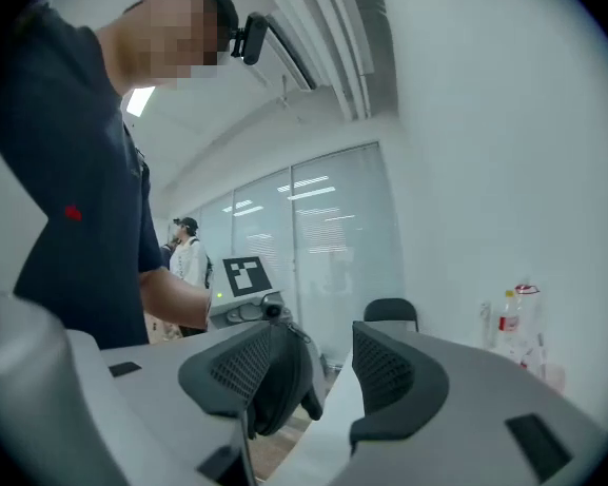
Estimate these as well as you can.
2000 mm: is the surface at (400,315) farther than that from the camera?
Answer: No.
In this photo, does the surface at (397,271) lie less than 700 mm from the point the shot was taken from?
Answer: No.
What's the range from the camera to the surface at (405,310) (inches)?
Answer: Roughly 45.2 in.
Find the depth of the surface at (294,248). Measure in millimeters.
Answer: Roughly 1855 mm.
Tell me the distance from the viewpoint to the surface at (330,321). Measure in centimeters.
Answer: Roughly 156.5 cm.
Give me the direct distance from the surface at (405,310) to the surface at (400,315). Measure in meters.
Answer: Roughly 0.059 m.
